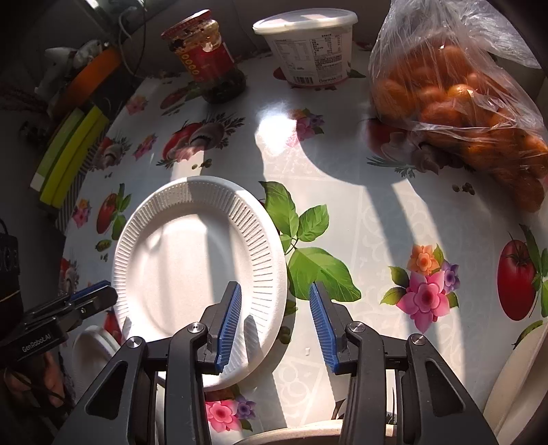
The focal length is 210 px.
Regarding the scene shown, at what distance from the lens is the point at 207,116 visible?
24.1 centimetres

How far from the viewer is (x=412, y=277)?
0.113 metres

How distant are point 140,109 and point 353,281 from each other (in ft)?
1.607

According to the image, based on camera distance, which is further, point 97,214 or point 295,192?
point 97,214

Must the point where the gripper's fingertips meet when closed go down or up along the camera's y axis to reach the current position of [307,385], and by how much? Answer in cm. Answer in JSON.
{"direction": "down", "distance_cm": 6.3}

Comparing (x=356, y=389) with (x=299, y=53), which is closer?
(x=356, y=389)

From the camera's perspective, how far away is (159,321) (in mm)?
156

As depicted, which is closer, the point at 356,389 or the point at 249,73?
the point at 356,389

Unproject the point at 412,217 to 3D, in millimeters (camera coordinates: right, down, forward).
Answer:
(98, -10, 125)

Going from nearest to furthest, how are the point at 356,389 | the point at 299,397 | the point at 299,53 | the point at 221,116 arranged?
the point at 356,389
the point at 299,397
the point at 299,53
the point at 221,116

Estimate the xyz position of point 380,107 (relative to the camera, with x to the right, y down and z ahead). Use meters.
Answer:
(0.093, -0.109, 0.142)

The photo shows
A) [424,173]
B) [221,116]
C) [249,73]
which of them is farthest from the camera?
[249,73]

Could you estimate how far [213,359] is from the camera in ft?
0.205

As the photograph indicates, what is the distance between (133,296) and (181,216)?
0.305 feet

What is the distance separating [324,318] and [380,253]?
67 mm

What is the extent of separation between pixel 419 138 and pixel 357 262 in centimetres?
13.1

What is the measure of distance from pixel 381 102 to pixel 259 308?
7.46 inches

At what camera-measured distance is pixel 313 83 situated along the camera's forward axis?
0.651ft

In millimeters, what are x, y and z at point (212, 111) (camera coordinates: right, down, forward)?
(-82, -163, 243)

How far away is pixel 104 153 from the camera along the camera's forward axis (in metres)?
0.295

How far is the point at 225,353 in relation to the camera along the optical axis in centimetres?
7.2

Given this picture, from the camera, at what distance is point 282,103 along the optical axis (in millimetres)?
206

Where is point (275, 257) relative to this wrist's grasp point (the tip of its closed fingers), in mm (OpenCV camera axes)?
(0, -21, 2)

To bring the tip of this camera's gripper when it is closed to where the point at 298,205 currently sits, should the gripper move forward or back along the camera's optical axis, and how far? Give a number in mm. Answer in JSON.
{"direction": "forward", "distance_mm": 26}

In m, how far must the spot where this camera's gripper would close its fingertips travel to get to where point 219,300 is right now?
0.044

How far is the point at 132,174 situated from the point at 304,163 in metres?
0.252

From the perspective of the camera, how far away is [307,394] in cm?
10.7
